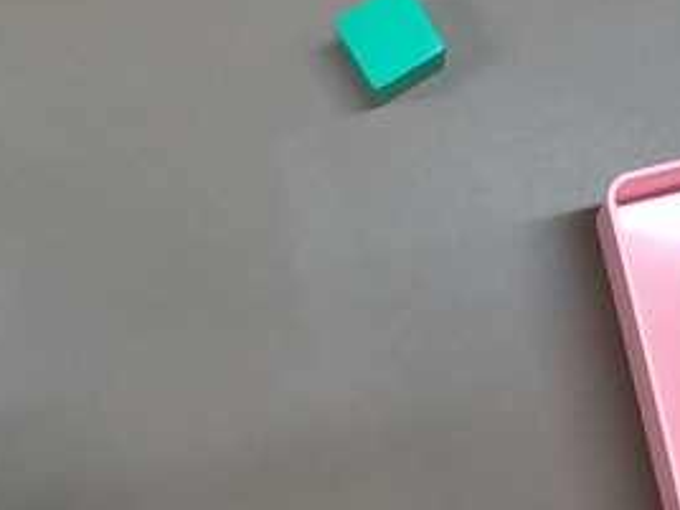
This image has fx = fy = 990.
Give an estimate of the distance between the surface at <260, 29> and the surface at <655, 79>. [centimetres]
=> 25.4 cm
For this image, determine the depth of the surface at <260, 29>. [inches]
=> 25.3 in
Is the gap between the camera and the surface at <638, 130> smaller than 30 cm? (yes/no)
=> No
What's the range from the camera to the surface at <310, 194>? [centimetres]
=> 63.7 cm
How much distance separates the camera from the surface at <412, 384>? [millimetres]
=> 626 mm
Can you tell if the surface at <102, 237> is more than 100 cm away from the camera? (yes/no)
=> No
